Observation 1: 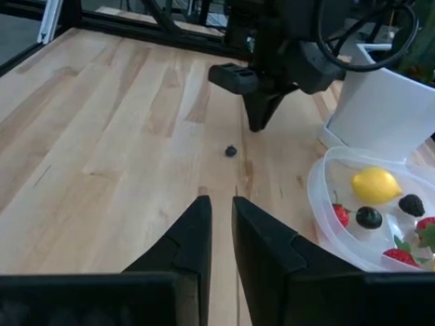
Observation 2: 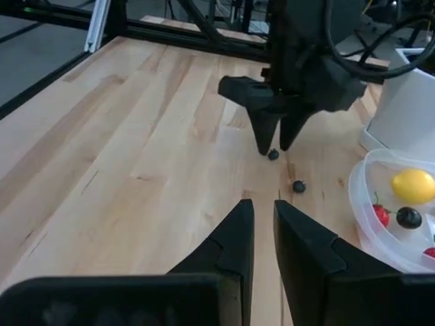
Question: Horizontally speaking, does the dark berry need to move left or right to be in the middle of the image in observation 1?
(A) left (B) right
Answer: A

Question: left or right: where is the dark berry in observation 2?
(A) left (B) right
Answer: B

